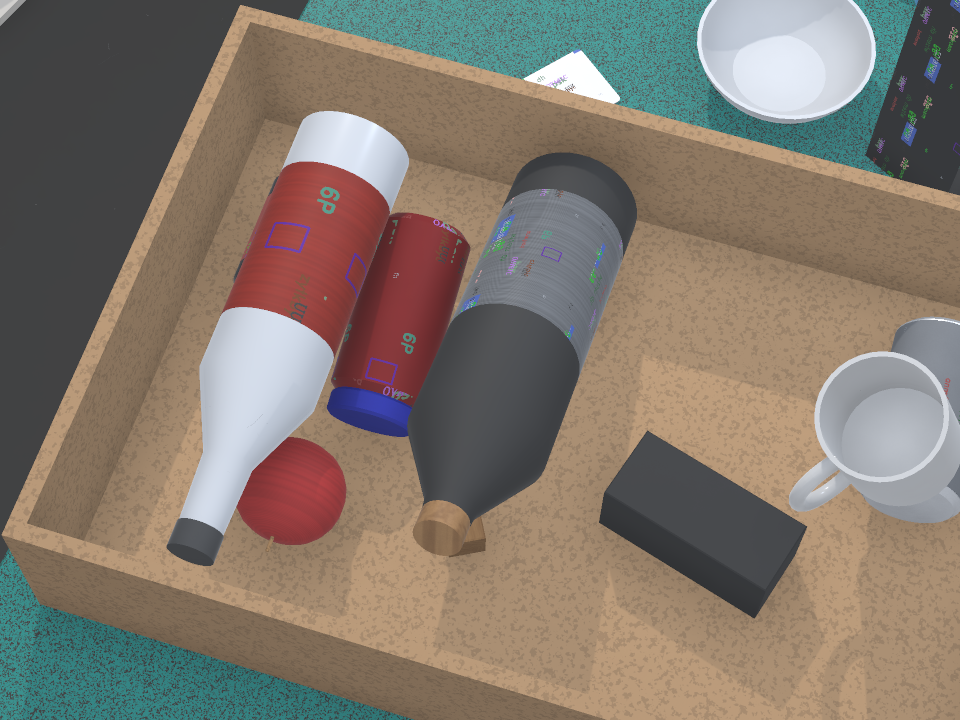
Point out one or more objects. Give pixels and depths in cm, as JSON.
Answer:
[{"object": "mug", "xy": [882, 434], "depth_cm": 125.2}, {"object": "bowl", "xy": [786, 55], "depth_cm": 146.5}]

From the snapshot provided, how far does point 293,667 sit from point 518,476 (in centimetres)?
18.8

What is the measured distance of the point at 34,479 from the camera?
118.1 centimetres

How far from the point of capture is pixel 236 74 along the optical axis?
1.33 m

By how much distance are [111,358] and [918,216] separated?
525mm

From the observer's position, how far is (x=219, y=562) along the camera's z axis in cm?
128.4

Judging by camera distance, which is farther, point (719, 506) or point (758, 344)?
point (758, 344)

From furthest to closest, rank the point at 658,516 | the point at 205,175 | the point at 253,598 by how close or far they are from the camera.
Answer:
the point at 205,175 → the point at 658,516 → the point at 253,598

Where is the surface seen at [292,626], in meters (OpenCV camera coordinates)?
(-0.108, 0.154, 1.148)

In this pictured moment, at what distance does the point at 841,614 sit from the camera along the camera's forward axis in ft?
4.17

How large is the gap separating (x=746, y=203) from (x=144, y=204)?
1302 mm

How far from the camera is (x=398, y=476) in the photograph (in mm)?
1312

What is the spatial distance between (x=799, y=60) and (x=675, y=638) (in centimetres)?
45.8

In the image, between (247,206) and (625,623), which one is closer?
(625,623)

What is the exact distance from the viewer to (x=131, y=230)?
8.119 feet

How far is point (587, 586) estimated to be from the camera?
4.196 ft

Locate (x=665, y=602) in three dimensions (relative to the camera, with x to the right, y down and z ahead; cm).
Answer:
(11.9, 15.5, 127.5)

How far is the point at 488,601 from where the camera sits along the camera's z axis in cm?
127.4
